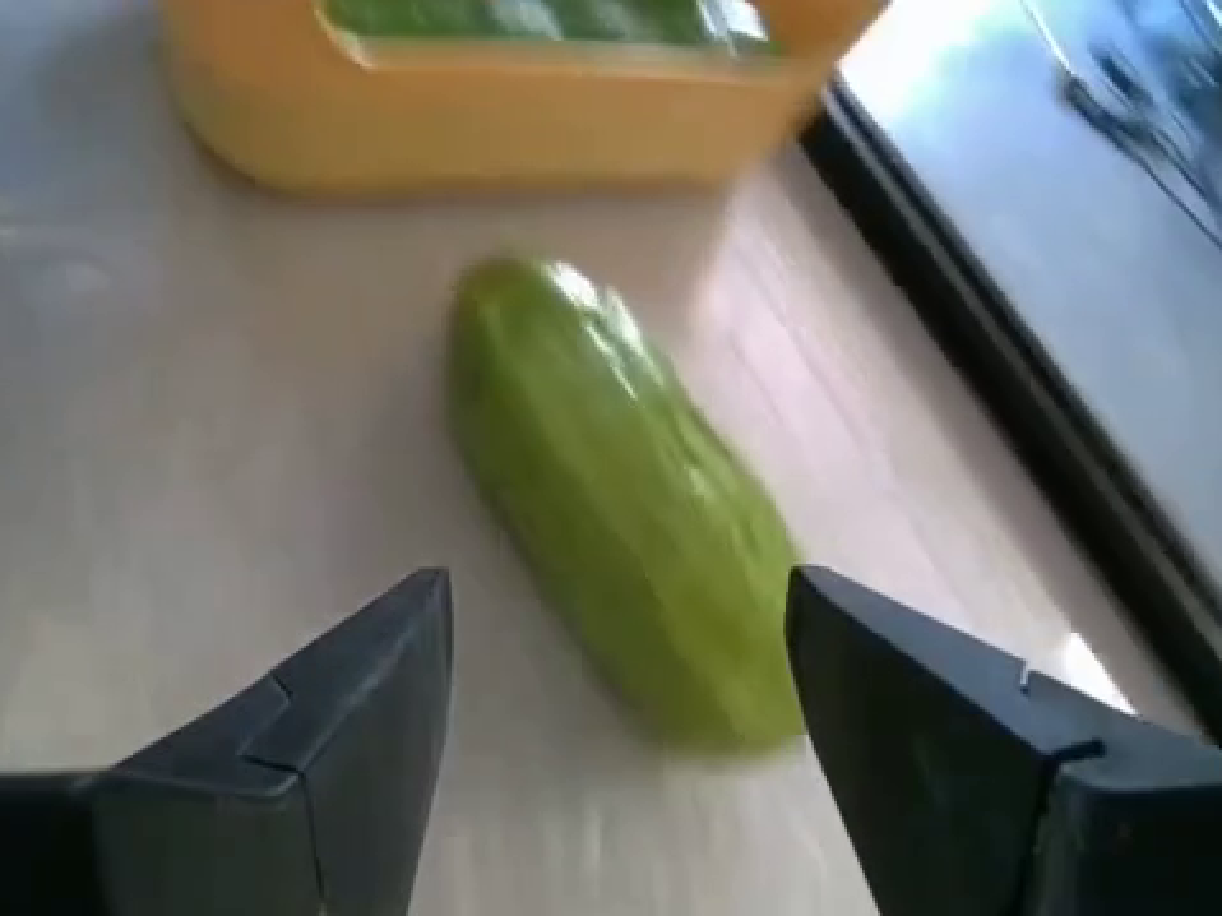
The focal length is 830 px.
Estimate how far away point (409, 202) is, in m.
0.232
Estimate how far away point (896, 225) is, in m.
0.278
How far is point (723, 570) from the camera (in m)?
0.151
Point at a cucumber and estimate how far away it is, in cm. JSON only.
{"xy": [633, 509], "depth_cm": 15.5}
